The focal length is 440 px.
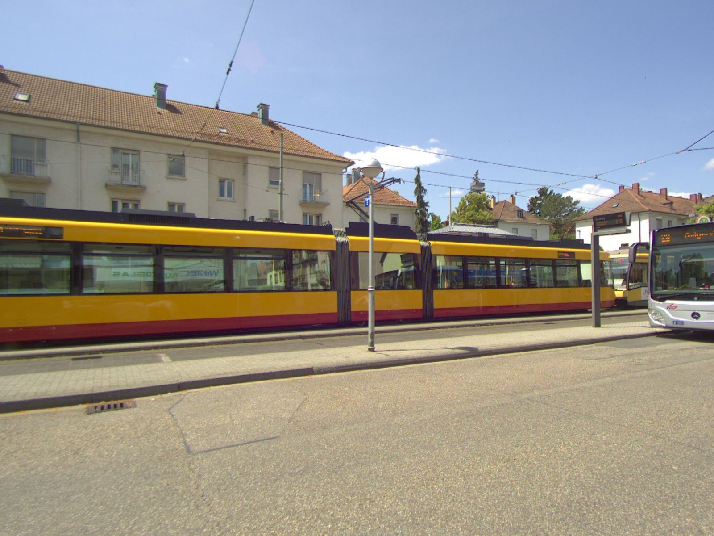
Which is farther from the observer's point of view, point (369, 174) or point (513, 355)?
point (369, 174)

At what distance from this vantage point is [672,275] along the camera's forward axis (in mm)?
12943

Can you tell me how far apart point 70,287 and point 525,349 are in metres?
10.6

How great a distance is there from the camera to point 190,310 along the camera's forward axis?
11.9m

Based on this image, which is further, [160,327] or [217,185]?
[217,185]

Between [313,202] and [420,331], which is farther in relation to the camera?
[313,202]

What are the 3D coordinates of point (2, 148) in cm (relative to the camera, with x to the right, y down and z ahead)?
(-1863, -605, 2362)

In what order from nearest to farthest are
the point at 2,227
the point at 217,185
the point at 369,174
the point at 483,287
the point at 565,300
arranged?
the point at 369,174 → the point at 2,227 → the point at 483,287 → the point at 565,300 → the point at 217,185

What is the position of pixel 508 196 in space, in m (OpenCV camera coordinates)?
(26.75, -12.20, 77.19)

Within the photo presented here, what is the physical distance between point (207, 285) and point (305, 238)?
3.24m

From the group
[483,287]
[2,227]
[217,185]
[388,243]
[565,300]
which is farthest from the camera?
[217,185]

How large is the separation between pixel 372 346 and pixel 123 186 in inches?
923

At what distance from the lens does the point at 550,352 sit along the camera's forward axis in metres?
8.60

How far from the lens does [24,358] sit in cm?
863

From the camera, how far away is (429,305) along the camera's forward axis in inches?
630

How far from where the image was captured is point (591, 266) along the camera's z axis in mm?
13415

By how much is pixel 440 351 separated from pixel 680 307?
730cm

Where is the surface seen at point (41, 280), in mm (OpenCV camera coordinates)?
(-7326, 284, 10394)

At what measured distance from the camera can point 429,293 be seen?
633 inches

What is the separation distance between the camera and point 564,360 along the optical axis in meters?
7.80

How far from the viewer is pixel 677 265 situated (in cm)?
1282

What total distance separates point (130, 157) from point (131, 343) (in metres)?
20.5

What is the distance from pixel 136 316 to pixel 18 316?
2362 mm
